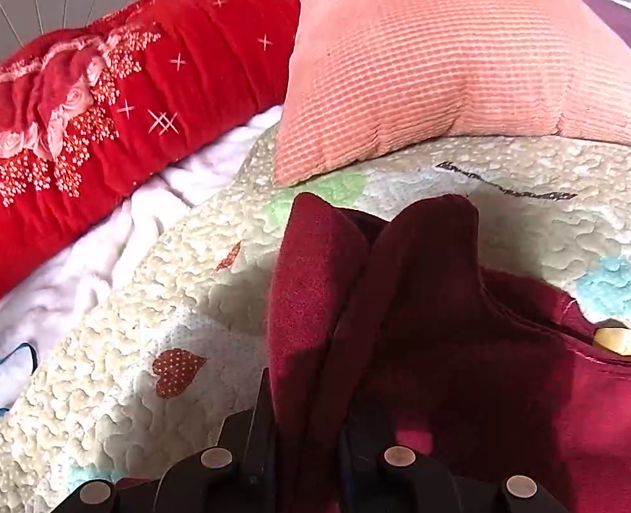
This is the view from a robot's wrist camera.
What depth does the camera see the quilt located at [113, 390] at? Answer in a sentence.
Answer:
The z-distance from the camera to the quilt located at [113, 390] is 26.7 centimetres.
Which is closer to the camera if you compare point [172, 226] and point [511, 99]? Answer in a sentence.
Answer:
Of point [511, 99] and point [172, 226], the one nearer the lens is point [511, 99].
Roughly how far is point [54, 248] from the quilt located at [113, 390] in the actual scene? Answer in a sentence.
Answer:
As the crow flies, point [54, 248] to the quilt located at [113, 390] is 25.0 centimetres.
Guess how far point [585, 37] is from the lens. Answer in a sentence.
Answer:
Seen from the camera, point [585, 37] lies at a depth of 24.7 centimetres.
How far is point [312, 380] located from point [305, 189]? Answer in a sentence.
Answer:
Measured in 3D, the distance from point [312, 380] to point [305, 189] is 28.0 centimetres.
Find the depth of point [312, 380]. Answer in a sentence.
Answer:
The distance from the camera to point [312, 380] is 9.6 centimetres.
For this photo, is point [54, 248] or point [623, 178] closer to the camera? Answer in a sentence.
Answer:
Of point [54, 248] and point [623, 178], the camera is closer to point [623, 178].
